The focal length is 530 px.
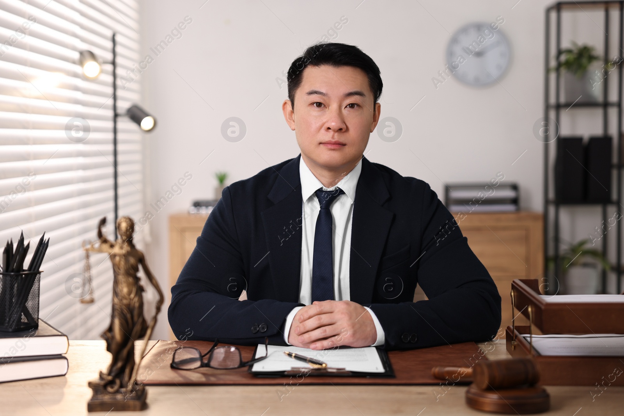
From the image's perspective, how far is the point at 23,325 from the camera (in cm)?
116

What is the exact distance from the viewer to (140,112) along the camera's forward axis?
2.78 m

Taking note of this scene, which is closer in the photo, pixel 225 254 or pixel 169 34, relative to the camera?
pixel 225 254

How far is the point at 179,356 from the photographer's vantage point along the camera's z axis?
1.12 metres

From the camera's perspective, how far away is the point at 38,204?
225cm

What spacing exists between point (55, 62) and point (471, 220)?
2549mm

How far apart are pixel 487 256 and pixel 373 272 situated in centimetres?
201

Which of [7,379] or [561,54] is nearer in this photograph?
[7,379]

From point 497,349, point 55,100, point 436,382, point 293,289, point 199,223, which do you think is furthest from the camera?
point 199,223

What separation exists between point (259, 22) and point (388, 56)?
954 millimetres

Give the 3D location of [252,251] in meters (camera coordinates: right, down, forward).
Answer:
(-0.19, 0.14, 1.75)

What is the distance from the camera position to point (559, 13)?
3.59 meters

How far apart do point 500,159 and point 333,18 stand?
1.56 meters

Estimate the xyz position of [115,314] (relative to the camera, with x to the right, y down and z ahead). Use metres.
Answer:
(-0.33, 0.18, 0.89)

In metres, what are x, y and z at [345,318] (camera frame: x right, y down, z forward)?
(0.08, 0.26, 1.25)

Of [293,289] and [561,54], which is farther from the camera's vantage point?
[561,54]

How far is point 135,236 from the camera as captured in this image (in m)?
3.74

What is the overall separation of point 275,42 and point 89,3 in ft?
4.38

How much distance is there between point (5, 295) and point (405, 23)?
10.9 ft

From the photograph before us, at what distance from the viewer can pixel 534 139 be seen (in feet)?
12.6

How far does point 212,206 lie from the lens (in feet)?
11.6

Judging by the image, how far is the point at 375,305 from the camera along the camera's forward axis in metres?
1.34

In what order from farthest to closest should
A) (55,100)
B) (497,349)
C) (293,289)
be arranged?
1. (55,100)
2. (293,289)
3. (497,349)
